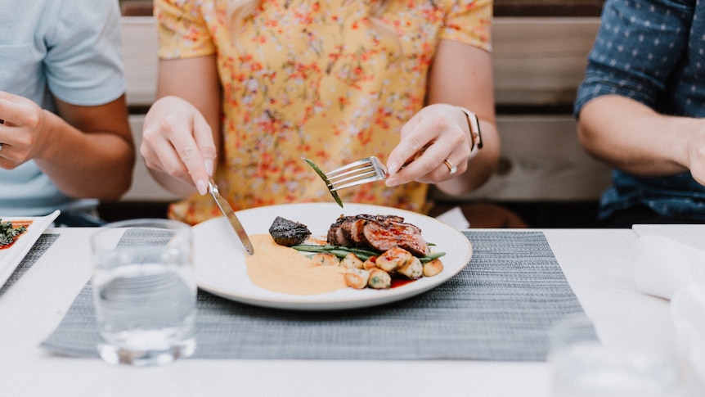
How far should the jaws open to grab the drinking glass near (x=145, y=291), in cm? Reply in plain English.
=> The estimated width of the drinking glass near (x=145, y=291) is 7.9 cm.
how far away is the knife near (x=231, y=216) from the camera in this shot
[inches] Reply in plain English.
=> From the viewpoint of this photo, the knife near (x=231, y=216) is 39.0 in away.
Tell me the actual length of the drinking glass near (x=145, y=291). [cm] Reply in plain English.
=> A ruler laid along the drinking glass near (x=145, y=291) would read about 11.2 cm.
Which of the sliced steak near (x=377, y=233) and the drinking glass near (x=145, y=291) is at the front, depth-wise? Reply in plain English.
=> Of the sliced steak near (x=377, y=233) and the drinking glass near (x=145, y=291), the one in front from the camera's view is the drinking glass.
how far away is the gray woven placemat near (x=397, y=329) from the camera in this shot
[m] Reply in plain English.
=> In this image, the depth of the gray woven placemat near (x=397, y=329) is roughly 0.839 m.
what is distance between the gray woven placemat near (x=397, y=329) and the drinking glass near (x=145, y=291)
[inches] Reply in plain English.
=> The distance separating the gray woven placemat near (x=397, y=329) and the drinking glass near (x=145, y=291) is roughly 8.3 in.
